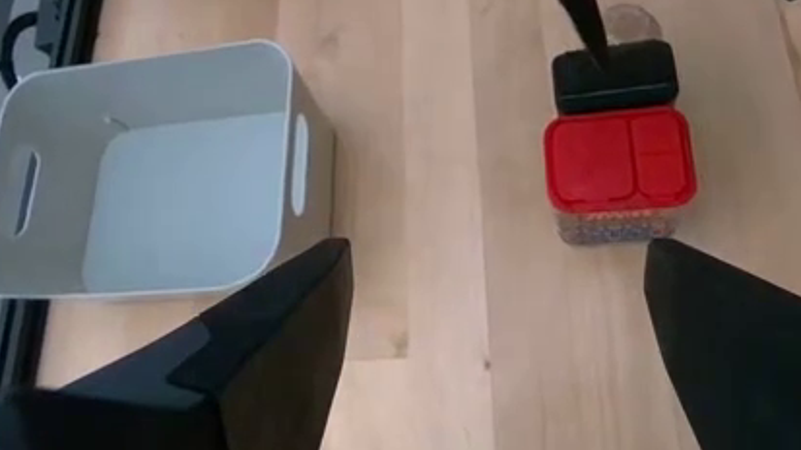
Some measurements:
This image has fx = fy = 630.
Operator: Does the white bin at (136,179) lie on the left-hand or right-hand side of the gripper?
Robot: left
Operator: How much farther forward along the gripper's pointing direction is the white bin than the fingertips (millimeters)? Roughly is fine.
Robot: 308
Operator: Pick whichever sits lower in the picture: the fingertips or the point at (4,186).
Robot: the fingertips
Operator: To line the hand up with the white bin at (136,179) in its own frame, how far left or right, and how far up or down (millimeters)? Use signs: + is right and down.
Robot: -224, 103
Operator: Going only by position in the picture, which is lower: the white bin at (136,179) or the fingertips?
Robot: the fingertips
